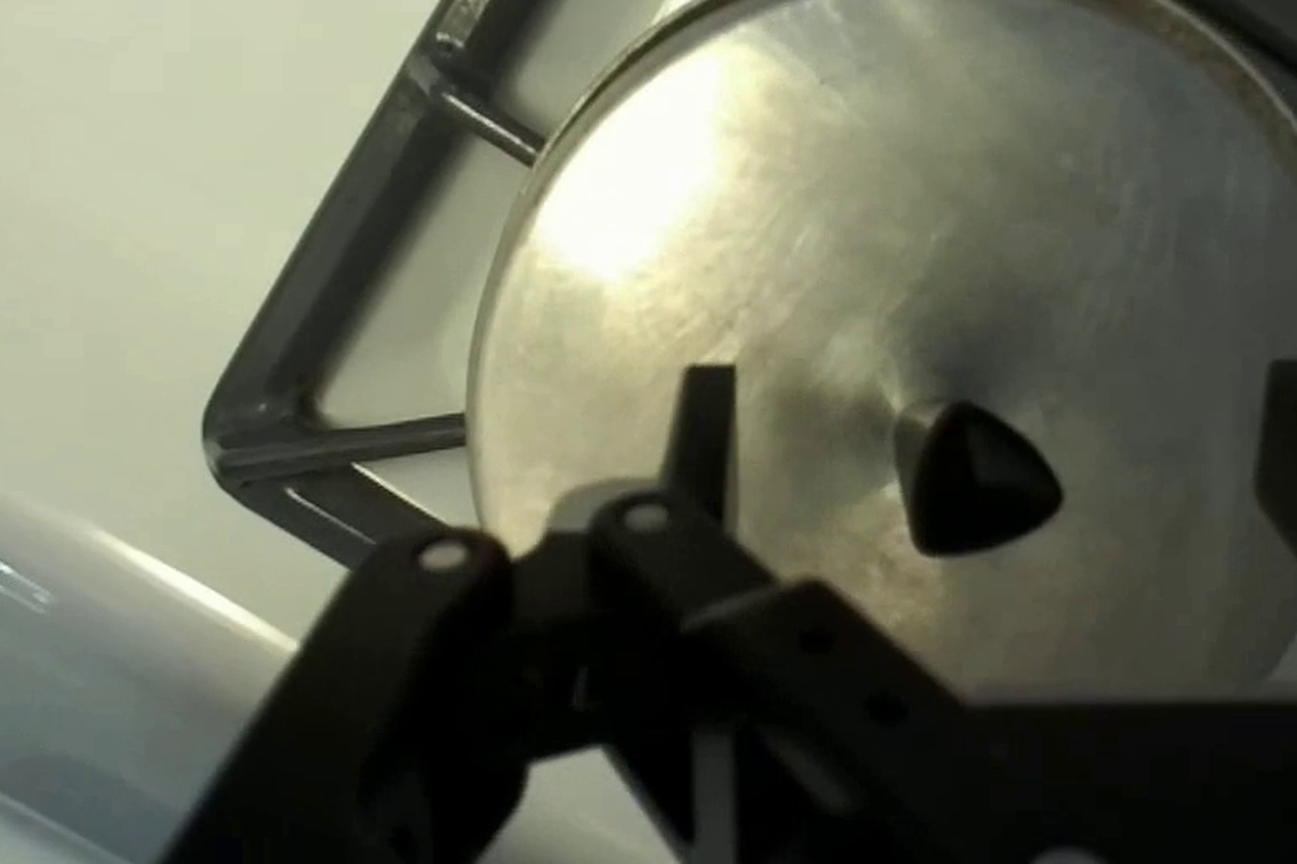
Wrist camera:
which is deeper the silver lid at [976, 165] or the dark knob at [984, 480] the silver lid
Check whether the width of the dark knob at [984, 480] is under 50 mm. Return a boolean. true
